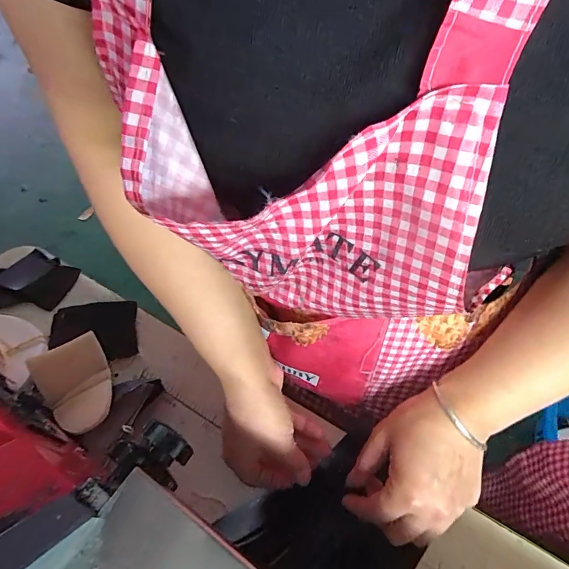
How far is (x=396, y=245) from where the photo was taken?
0.188 m

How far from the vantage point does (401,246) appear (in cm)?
18.7

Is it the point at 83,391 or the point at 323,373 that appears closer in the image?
the point at 323,373

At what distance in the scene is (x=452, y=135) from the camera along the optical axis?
0.470ft

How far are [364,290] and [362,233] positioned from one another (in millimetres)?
38

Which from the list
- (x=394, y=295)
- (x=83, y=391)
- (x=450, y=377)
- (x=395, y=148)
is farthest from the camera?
(x=83, y=391)

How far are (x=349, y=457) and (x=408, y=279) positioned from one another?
27.4 cm

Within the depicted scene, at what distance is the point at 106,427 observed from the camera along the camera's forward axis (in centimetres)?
40.5

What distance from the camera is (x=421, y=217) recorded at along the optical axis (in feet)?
0.554

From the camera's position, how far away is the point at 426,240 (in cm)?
17.4

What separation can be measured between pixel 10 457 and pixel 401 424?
10.46 inches

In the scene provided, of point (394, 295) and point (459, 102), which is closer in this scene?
point (459, 102)

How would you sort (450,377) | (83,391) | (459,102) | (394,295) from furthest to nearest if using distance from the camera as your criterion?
(83,391) > (450,377) > (394,295) > (459,102)

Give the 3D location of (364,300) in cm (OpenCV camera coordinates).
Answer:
(4.7, 0.9, 23.0)

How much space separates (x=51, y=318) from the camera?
501mm

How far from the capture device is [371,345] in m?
0.324

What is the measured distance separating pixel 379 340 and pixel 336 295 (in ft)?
0.311

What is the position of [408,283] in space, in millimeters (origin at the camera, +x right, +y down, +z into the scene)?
(62, -1, 198)

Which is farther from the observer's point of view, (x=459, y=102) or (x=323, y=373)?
(x=323, y=373)

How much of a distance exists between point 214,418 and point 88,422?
132 mm

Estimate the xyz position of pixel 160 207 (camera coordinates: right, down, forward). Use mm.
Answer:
(-59, -36, 189)

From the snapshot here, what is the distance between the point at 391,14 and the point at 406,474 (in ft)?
0.944

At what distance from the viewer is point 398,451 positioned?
308 mm
